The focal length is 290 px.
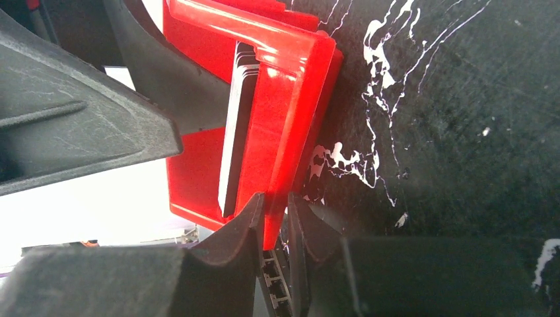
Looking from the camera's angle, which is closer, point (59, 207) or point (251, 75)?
point (251, 75)

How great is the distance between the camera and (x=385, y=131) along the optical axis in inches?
4.57

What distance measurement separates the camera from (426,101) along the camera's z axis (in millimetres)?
98

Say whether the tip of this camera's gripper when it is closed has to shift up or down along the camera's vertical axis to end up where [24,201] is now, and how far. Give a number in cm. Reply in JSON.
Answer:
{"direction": "down", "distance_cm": 5.2}

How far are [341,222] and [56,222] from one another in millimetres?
626

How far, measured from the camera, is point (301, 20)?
0.14 m

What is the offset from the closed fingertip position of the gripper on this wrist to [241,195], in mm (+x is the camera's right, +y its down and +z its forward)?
(-19, -1, 6)

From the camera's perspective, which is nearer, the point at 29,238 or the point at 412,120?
the point at 412,120

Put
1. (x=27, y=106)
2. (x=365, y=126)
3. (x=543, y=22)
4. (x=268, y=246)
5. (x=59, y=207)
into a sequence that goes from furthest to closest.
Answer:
(x=59, y=207), (x=268, y=246), (x=365, y=126), (x=27, y=106), (x=543, y=22)

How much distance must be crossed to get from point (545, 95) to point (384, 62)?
58mm

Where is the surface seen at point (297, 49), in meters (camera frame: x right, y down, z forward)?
(0.006, -0.042, 0.107)

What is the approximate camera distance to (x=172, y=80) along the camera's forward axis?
6.75 inches

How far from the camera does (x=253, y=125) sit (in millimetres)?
134

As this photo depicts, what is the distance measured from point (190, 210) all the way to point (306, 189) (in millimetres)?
72

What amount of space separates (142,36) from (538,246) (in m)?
0.20

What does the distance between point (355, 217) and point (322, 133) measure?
50mm

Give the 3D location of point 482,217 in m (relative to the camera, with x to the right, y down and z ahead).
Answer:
(0.058, 0.016, 0.082)

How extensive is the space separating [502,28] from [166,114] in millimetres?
102

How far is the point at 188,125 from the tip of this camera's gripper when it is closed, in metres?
0.07

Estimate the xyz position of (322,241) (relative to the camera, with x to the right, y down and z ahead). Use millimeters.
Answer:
(12, 23, 81)

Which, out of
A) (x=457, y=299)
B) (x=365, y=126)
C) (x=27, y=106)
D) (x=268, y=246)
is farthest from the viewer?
(x=268, y=246)

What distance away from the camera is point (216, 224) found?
17.1 centimetres

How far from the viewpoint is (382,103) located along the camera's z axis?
0.12 metres

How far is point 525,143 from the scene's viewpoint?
0.07 meters

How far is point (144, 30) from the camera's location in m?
0.17

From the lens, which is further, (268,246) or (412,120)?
(268,246)

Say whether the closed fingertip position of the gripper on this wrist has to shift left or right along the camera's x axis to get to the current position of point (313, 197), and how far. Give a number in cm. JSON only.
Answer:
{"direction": "right", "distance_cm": 2.1}
